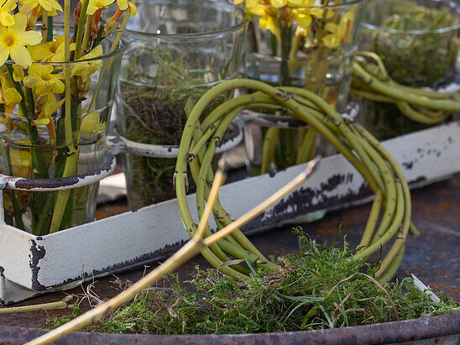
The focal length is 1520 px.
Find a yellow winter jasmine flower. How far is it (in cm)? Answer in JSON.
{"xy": [9, 43], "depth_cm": 60.2}
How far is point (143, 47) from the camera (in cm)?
68.3
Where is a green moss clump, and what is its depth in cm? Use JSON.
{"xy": [277, 298], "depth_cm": 62.5}
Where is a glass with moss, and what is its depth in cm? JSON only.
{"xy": [169, 83], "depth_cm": 68.1}
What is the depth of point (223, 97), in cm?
68.6
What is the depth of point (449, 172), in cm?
78.7
